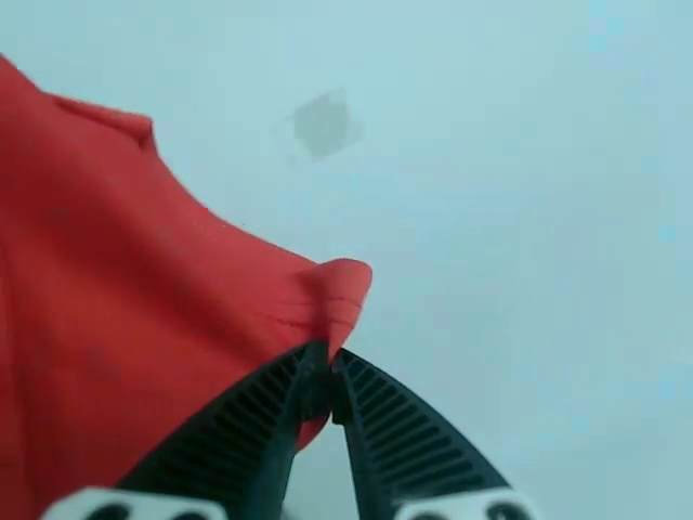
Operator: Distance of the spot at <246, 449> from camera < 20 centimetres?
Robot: Yes
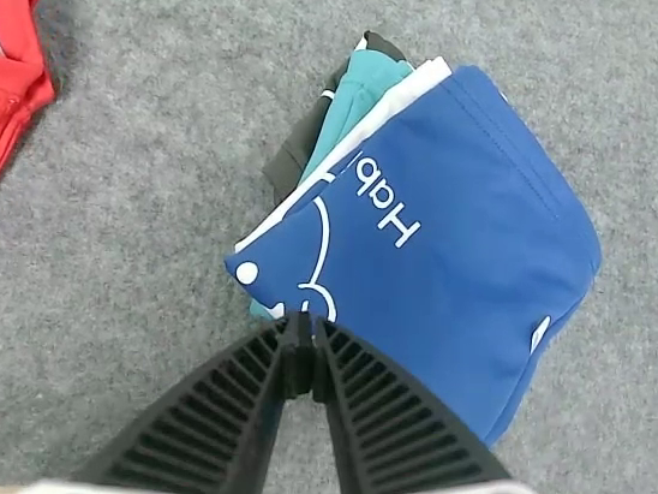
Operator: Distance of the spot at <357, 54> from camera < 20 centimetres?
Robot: No
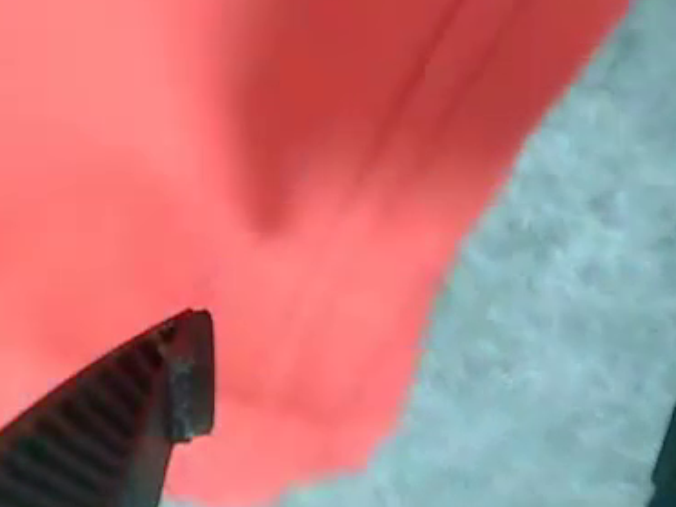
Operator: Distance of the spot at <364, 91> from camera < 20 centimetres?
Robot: Yes
